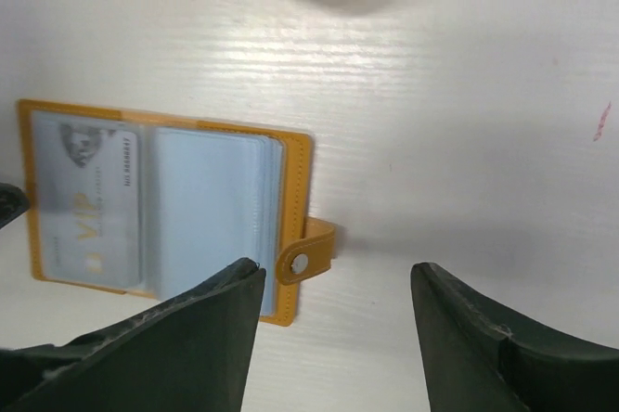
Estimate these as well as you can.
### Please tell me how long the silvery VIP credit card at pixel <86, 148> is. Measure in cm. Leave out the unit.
9.3

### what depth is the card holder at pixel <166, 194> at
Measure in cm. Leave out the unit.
20.5

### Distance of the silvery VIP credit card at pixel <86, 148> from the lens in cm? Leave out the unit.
20.5

